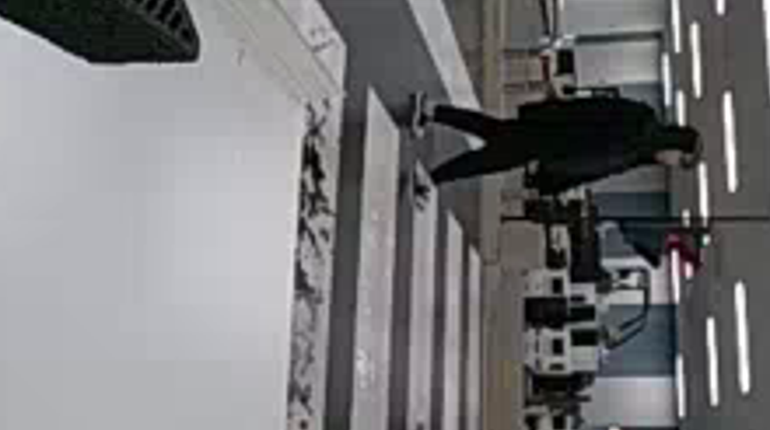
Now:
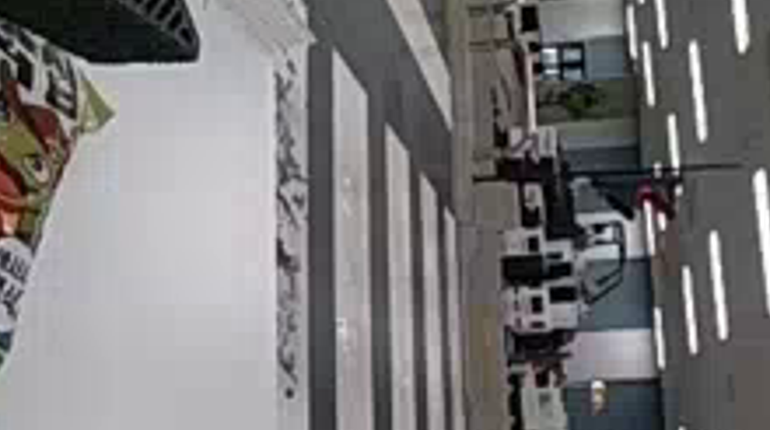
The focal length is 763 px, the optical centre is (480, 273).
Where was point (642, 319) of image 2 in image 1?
[663, 368]
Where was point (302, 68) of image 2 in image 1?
[337, 105]
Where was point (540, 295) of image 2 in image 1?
[562, 337]
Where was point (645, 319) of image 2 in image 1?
[667, 368]
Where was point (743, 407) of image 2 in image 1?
out of view
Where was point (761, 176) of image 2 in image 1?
out of view
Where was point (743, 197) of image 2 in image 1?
out of view
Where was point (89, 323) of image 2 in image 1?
[96, 374]
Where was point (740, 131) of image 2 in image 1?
out of view
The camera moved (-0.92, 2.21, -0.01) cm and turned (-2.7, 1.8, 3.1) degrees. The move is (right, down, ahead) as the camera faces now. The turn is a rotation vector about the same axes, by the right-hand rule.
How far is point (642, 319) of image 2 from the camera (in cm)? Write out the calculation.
In image 1: (663, 368)
Lens distortion: small
Corrected for the turn = (663, 368) rotated by (2.7, -1.8, -3.1) degrees = (641, 322)
Shift in y = 322 - 319 = 3 px, too small to triangulate
Depth ≈ 1466.2 cm
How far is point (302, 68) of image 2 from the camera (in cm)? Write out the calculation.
In image 1: (337, 105)
Lens distortion: small
Corrected for the turn = (337, 105) rotated by (2.7, -1.8, -3.1) degrees = (300, 74)
Shift in y = 74 - 68 = 6 px, too small to triangulate
Depth ≈ 306.7 cm
